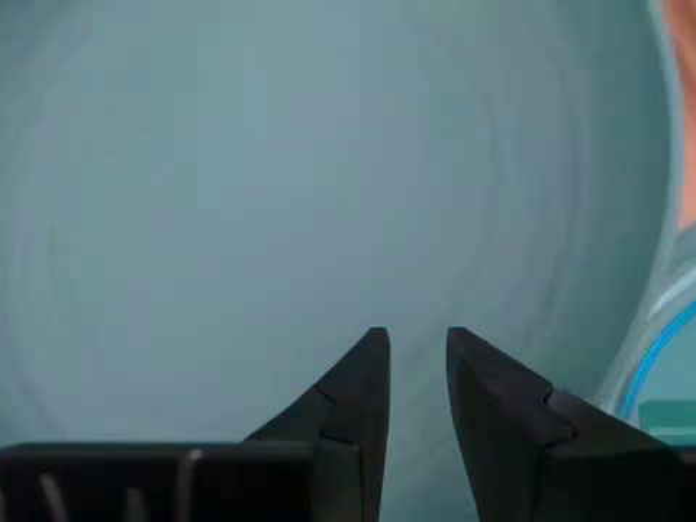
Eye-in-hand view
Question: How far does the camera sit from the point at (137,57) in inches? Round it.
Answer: About 7 in.

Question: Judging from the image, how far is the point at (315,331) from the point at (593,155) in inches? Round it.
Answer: About 4 in.

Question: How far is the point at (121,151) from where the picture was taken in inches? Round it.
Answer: About 7 in.

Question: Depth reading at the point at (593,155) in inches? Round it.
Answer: About 6 in.

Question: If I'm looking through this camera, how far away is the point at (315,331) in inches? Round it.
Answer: About 6 in.

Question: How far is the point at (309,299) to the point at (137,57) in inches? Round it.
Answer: About 5 in.

